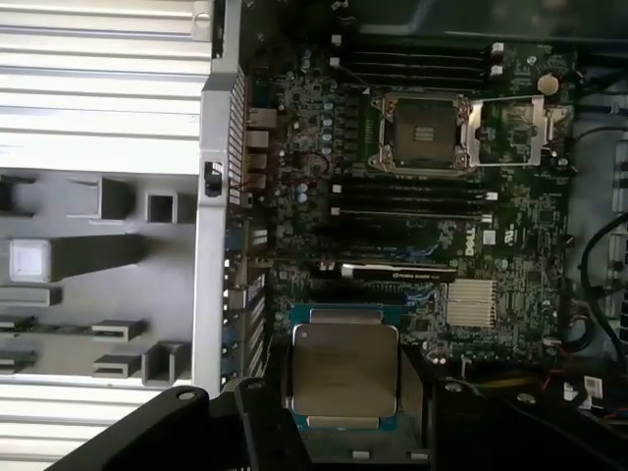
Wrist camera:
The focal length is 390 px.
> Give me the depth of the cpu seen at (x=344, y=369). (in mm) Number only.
157
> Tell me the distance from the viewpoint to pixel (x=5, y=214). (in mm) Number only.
381
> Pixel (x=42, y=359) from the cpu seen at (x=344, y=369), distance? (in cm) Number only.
38
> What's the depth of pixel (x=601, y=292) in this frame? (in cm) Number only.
37
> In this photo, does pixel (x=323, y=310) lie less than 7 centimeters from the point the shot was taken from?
No.
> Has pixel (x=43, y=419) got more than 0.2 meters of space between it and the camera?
Yes.
